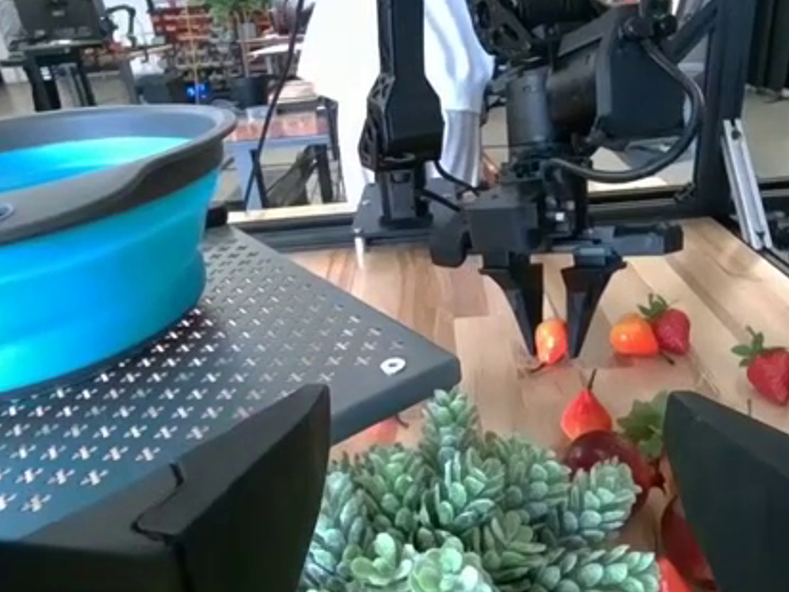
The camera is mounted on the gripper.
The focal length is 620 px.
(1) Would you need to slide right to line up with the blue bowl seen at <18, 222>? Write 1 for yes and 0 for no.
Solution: 0
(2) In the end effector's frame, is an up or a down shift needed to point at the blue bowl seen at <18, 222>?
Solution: up
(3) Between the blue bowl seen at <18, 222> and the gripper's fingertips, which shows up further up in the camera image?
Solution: the blue bowl seen at <18, 222>
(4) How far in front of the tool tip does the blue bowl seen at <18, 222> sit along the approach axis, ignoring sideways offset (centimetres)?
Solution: 6.7
